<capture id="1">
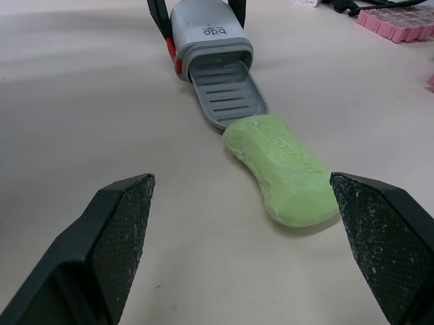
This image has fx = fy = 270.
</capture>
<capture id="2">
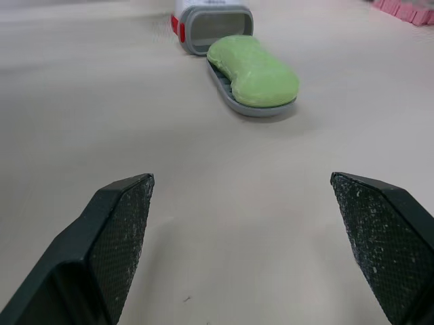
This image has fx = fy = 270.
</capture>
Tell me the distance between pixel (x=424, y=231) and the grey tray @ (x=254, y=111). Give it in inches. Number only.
5.9
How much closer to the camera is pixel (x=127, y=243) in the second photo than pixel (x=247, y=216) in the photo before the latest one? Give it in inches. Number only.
3.2
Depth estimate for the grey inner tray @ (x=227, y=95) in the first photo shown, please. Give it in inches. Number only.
9.3
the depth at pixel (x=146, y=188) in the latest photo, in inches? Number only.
3.8
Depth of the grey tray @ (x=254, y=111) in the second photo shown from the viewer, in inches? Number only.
7.8
